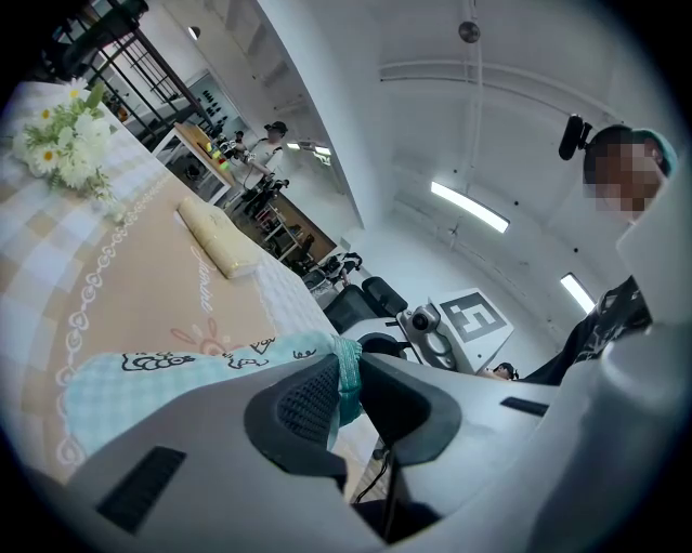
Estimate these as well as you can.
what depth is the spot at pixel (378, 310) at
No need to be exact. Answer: Approximately 115 centimetres.
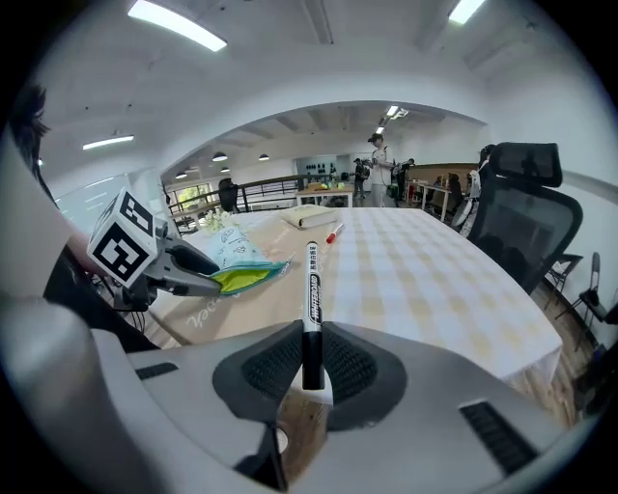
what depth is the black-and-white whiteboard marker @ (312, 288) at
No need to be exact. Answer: Approximately 12 centimetres.
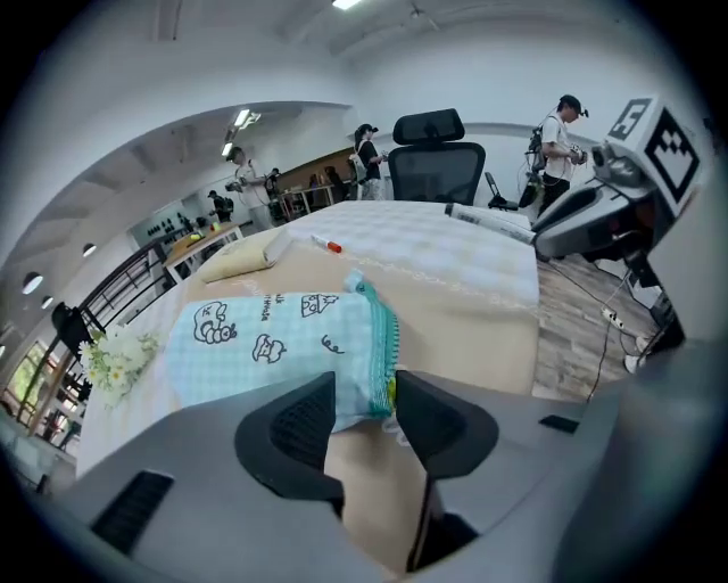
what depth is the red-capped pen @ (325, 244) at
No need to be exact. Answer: Approximately 39 centimetres.
